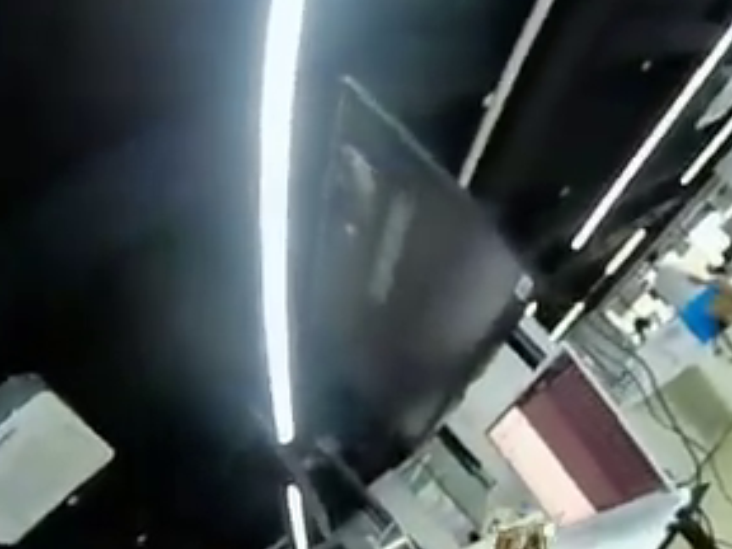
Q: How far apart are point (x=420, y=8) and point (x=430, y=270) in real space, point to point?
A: About 231.6 centimetres apart.
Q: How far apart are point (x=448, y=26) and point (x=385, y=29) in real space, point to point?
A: About 40.6 centimetres apart.
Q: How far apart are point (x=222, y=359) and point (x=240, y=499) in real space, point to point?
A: About 213.6 centimetres apart.
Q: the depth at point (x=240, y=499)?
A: Close to 490.0 centimetres.
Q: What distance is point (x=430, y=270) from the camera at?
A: Around 65.8 centimetres.
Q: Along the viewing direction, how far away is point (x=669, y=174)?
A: Somewhere near 478.3 centimetres.
